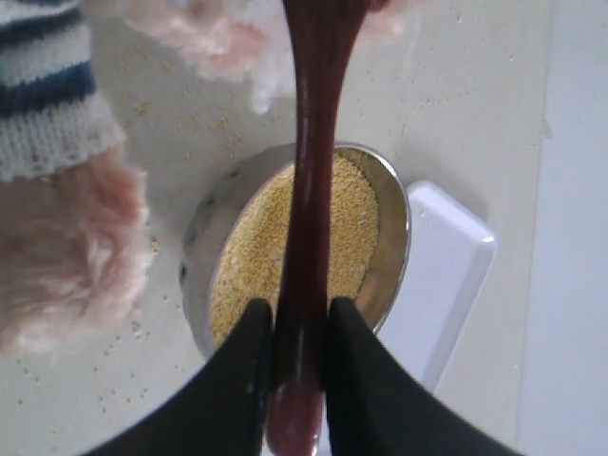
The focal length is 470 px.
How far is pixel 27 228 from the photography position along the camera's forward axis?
0.323 feet

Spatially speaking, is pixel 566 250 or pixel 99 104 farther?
pixel 566 250

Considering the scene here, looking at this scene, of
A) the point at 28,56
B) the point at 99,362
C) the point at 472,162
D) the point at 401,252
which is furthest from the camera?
the point at 472,162

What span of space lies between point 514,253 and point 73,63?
545 millimetres

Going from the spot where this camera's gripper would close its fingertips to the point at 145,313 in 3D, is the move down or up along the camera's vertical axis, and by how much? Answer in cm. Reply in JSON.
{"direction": "down", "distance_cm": 2.4}

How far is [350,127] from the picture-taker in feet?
1.028

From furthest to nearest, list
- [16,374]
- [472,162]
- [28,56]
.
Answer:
[472,162] > [16,374] > [28,56]

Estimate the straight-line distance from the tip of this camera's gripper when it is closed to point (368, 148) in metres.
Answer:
0.133

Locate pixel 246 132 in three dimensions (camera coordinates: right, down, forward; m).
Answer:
(-0.031, -0.042, 0.260)

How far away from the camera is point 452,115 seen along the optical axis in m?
0.393

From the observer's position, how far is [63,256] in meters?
0.100

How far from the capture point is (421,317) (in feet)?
1.468

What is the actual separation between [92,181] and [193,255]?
9.6 cm

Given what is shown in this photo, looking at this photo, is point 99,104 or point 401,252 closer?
point 99,104

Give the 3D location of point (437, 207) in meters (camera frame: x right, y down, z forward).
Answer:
(0.118, -0.001, 0.410)

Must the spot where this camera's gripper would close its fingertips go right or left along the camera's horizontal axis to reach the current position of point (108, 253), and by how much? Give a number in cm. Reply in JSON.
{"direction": "left", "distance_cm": 4.4}

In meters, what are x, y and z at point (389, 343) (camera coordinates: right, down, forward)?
(0.079, 0.121, 0.422)

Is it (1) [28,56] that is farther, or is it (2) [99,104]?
(2) [99,104]

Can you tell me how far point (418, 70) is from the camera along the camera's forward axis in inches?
13.67

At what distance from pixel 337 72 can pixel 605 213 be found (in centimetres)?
50.4

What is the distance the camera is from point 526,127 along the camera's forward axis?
488mm

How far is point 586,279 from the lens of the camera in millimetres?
550

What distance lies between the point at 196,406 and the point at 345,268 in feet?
0.709

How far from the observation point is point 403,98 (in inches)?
13.51

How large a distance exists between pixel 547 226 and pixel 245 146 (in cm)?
44.1

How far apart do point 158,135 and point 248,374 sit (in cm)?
17.1

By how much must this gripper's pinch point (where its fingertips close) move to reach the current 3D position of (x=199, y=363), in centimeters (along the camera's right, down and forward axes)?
(-6.1, 6.1, 16.2)
